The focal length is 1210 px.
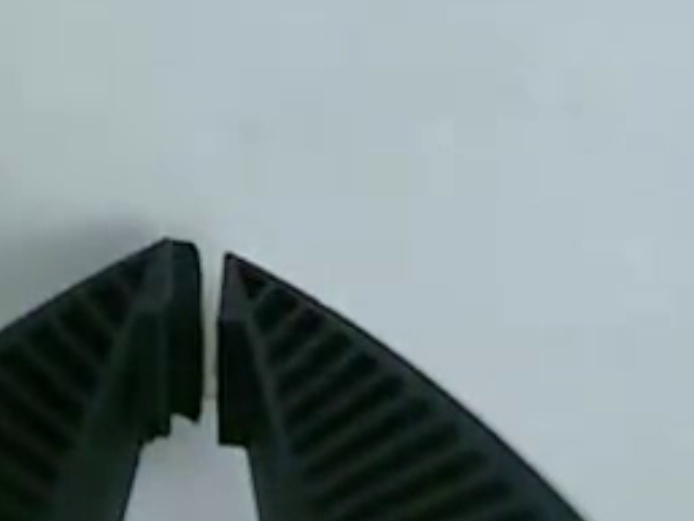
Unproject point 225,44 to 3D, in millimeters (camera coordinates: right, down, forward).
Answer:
(-12, -21, 118)

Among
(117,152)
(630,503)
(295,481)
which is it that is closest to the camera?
(295,481)

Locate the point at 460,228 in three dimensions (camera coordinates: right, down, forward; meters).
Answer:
(0.012, -0.003, 0.128)

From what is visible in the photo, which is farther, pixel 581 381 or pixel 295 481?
pixel 581 381

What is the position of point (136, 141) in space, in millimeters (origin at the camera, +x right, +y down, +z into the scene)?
(-21, -12, 119)

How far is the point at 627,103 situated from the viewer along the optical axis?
0.420 feet

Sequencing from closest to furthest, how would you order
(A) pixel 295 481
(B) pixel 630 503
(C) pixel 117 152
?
(A) pixel 295 481 < (C) pixel 117 152 < (B) pixel 630 503

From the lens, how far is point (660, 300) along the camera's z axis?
0.14 m

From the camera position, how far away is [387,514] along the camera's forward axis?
0.10 m

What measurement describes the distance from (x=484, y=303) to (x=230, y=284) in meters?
0.03

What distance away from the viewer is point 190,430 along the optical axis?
0.418 feet

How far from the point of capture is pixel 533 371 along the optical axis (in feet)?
0.44

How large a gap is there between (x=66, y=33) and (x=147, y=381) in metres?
0.03

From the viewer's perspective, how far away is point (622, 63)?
12.7 cm

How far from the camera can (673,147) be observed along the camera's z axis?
130 mm

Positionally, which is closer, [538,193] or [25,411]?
[25,411]

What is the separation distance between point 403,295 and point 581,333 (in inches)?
0.79

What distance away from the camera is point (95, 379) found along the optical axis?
106 millimetres

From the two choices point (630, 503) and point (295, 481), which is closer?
point (295, 481)

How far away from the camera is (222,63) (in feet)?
0.39

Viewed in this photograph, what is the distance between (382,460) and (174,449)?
35 millimetres
